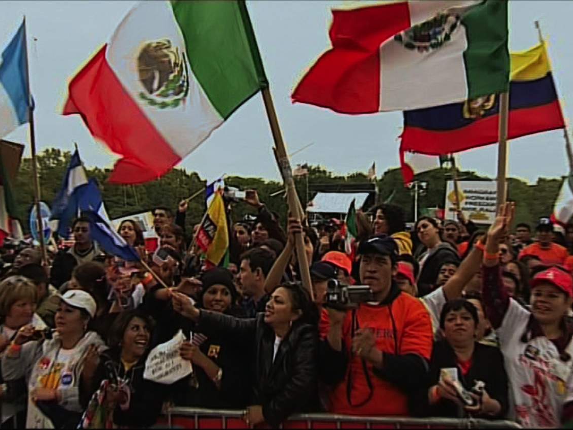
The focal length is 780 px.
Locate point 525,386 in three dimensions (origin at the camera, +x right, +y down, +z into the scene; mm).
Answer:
(1162, 835, 3804)

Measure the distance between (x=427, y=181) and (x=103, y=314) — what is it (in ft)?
115

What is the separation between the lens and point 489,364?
12.8 ft

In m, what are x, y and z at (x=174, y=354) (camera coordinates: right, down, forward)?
(-0.58, 0.72, 4.02)

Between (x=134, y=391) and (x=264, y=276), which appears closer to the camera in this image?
(x=134, y=391)

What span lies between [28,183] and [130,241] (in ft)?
44.1

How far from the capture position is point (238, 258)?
822cm

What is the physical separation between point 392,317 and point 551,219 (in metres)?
7.96

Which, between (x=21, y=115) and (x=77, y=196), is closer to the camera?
(x=21, y=115)

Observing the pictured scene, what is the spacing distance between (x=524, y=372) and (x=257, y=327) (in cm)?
138

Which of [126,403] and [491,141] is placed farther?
[491,141]

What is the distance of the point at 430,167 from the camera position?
34.1 ft

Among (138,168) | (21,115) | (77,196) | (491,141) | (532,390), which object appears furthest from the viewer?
(77,196)

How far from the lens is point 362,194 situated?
29.3 m

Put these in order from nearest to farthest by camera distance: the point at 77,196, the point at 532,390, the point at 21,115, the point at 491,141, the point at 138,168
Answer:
the point at 532,390
the point at 138,168
the point at 491,141
the point at 21,115
the point at 77,196

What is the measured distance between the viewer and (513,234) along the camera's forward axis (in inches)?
441

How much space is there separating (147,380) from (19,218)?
4.63 m

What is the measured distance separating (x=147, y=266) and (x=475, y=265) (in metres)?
1.95

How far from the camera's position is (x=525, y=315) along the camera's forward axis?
4107 mm

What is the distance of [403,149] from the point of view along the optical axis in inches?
243

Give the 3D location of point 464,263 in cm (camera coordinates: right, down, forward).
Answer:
(103, 28, 452)

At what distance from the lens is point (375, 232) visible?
282 inches

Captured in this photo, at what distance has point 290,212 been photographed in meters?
4.56
